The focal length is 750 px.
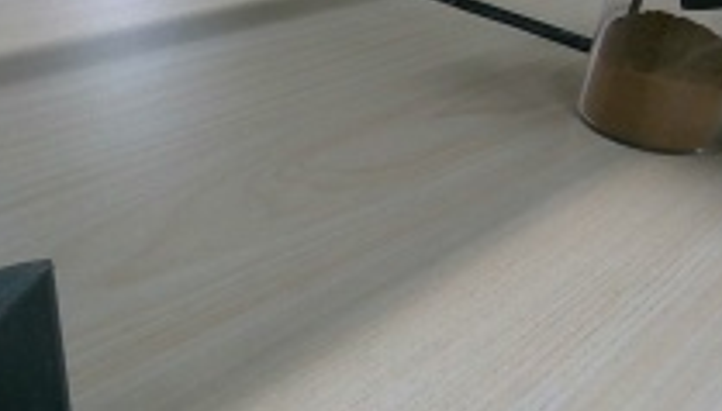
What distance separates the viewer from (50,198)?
230 mm

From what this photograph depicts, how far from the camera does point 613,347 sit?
0.199m

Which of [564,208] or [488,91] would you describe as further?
[488,91]

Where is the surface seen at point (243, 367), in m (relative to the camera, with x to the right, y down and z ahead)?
(-0.028, 0.039, 0.178)

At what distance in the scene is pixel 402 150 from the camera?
284 mm

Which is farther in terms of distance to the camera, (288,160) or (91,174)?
(288,160)

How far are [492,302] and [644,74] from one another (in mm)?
135

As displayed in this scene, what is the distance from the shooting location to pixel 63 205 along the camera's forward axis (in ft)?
0.746

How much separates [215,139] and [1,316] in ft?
0.691

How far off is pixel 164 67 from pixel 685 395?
0.243 metres

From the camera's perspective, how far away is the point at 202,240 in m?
0.220

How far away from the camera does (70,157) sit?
25.2cm

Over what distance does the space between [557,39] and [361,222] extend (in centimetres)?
22.5

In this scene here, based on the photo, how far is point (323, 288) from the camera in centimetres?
20.7

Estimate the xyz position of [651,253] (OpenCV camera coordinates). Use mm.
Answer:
(93, 16, 241)

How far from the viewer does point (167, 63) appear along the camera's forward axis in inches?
13.07

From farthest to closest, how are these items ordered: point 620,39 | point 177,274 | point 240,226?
1. point 620,39
2. point 240,226
3. point 177,274

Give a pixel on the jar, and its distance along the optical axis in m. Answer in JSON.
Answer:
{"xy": [671, 8], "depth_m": 0.278}
